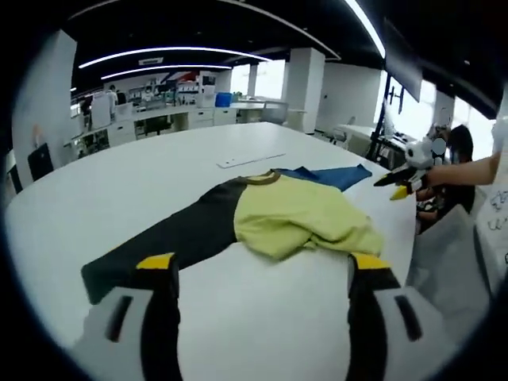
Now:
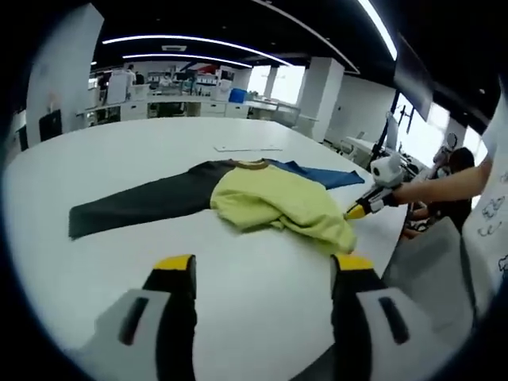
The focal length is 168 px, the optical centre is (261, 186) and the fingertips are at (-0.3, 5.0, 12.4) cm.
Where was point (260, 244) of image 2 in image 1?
[295, 269]
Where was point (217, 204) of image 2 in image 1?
[242, 235]
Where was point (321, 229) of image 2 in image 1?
[354, 242]
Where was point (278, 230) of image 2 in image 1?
[311, 250]
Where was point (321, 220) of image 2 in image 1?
[352, 232]
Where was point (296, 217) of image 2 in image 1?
[327, 234]
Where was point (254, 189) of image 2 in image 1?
[275, 209]
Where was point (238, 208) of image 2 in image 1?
[265, 235]
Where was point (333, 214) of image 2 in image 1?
[362, 223]
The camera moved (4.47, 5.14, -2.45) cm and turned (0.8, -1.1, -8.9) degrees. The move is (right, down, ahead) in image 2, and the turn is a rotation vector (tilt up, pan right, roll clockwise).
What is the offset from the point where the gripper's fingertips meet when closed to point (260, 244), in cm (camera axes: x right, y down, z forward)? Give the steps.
Match in image 1: (295, 269)
Lens distortion: too large to triangulate
Depth by eye ~ 26.5 cm
Right of the camera ~ -0.1 cm
Down from the camera ~ 9.6 cm
From the fingertips = (right, down, depth) - fingertips = (-0.1, 9.6, 26.5) - (-0.3, 5.0, 12.4) = (0.2, 4.6, 14.1) cm
Would the fingertips close on that exact spot? no
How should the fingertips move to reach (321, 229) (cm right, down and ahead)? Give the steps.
Match in image 1: (354, 242)
Lens distortion: too large to triangulate
Depth by eye ~ 26.5 cm
Right of the camera ~ 10.1 cm
Down from the camera ~ 7.4 cm
From the fingertips = (right, down, depth) - fingertips = (10.1, 7.4, 26.5) - (-0.3, 5.0, 12.4) = (10.4, 2.4, 14.1) cm
Would the fingertips close on that exact spot? no
